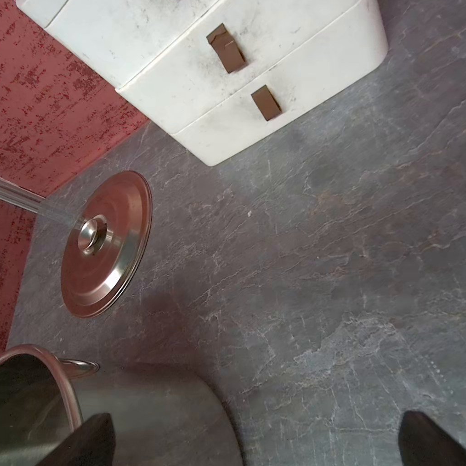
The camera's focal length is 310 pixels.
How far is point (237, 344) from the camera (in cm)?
34.3
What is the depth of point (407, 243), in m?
0.27
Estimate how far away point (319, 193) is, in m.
0.34
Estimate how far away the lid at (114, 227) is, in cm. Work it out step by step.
True size: about 26.0 cm
Edge pixels: (72, 312), (141, 175)
Size in the image = sqrt((141 - 72)^2 + (312 - 175)^2) = 153 px
Depth = focal length * true size / size in the image = 310 * 26.0 / 153 = 52.7 cm
